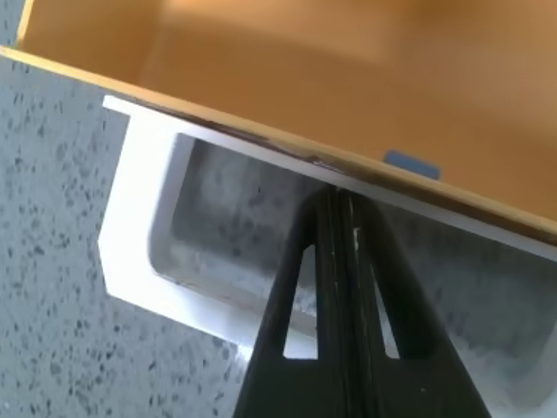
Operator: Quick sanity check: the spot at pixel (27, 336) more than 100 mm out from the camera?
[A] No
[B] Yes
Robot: [B]
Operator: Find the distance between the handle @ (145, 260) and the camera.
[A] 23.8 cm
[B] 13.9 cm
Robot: [B]
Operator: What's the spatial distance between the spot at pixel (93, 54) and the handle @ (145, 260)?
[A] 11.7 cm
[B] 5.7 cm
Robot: [B]
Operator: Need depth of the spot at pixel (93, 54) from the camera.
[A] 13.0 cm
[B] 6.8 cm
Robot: [A]
